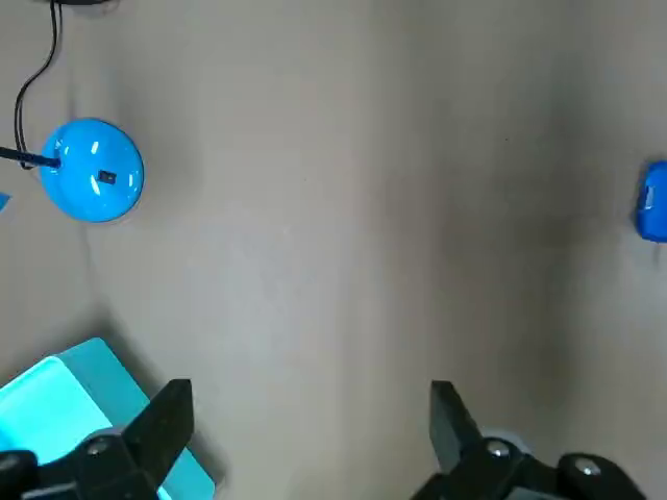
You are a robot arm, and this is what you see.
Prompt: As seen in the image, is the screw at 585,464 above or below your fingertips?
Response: below

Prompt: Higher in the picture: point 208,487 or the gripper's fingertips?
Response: the gripper's fingertips

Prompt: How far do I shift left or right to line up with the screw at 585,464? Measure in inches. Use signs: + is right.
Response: 2.6

